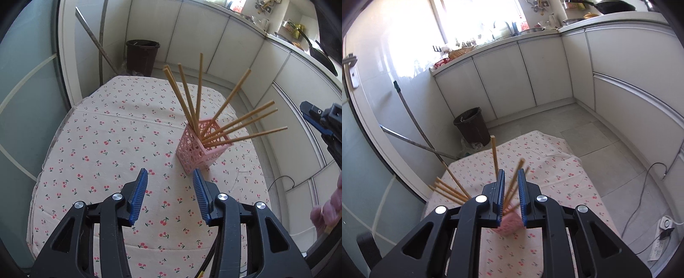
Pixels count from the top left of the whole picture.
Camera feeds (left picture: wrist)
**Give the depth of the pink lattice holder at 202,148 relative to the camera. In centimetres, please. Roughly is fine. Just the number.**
21

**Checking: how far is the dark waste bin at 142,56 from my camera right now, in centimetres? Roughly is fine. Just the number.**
78

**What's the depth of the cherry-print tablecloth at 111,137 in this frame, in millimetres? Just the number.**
301

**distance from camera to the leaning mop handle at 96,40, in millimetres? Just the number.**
340

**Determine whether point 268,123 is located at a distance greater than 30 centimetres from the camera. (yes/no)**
Yes.

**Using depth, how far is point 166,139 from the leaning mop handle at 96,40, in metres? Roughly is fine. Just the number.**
0.48

